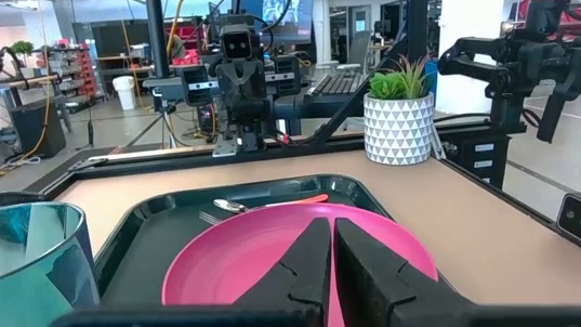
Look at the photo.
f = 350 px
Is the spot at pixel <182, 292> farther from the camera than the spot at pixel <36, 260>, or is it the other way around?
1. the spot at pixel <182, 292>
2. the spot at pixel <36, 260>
1.

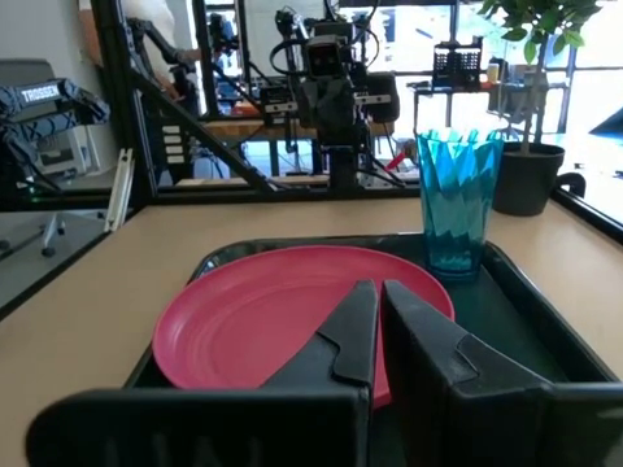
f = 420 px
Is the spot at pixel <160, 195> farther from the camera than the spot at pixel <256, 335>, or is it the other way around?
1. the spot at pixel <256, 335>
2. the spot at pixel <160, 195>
2.

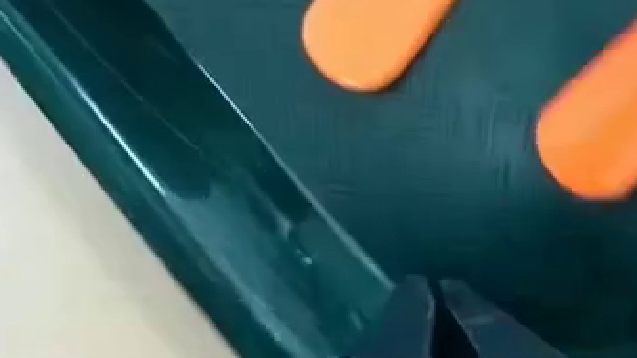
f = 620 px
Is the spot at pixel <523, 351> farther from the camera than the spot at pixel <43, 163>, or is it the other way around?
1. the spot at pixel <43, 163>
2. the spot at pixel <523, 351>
1.

